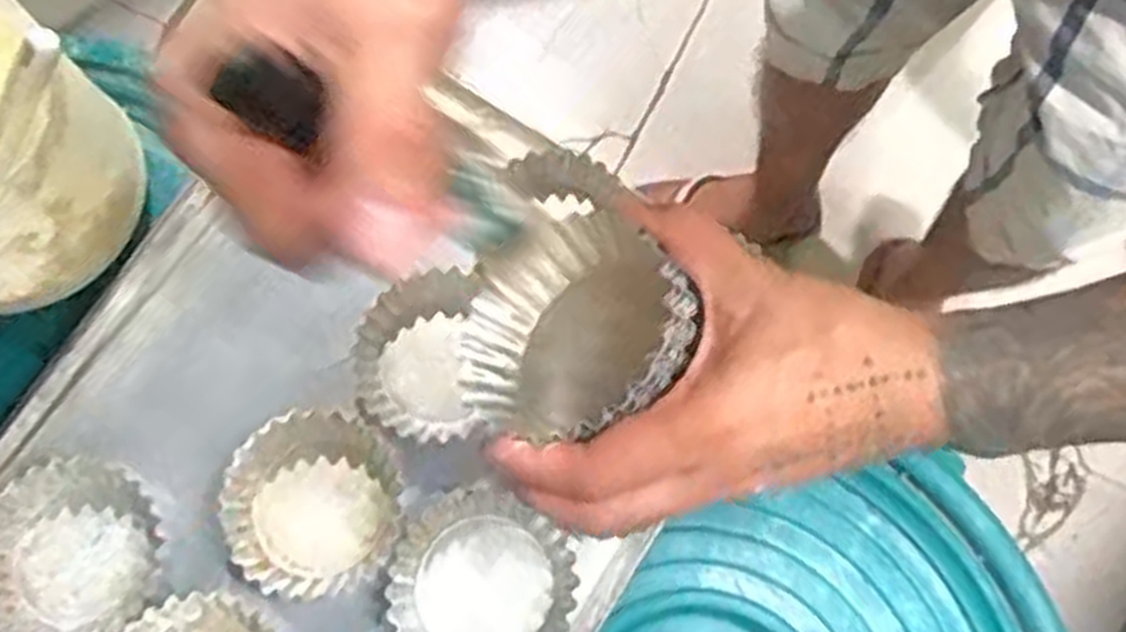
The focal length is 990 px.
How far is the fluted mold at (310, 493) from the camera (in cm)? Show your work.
Edge pixels: (309, 409), (309, 601)
Actual span ~ 10.8 cm
Span in the image = 601 - 409 = 192 px
Distance from the camera = focal length * actual span / span in the image = 990 * 10.8 / 192 = 55.7 cm
